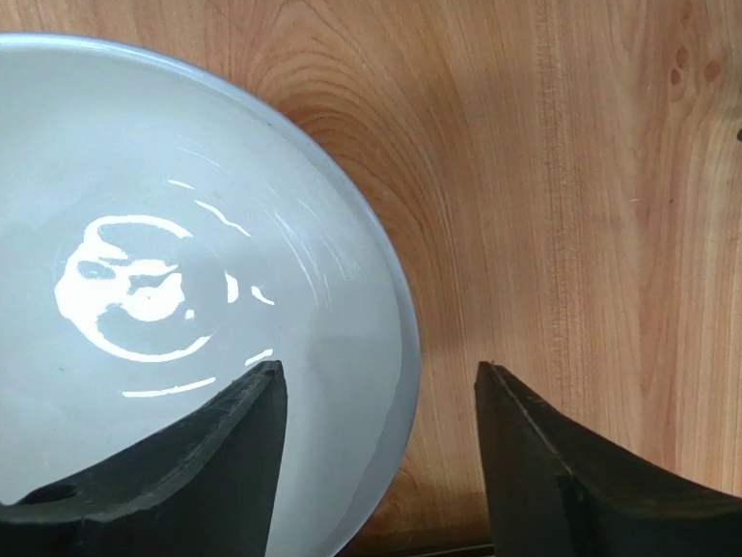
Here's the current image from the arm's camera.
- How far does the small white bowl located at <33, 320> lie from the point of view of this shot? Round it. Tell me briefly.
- Estimated at 0.15m.
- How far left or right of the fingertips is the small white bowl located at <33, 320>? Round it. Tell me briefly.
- Best guess: 0.09m left.
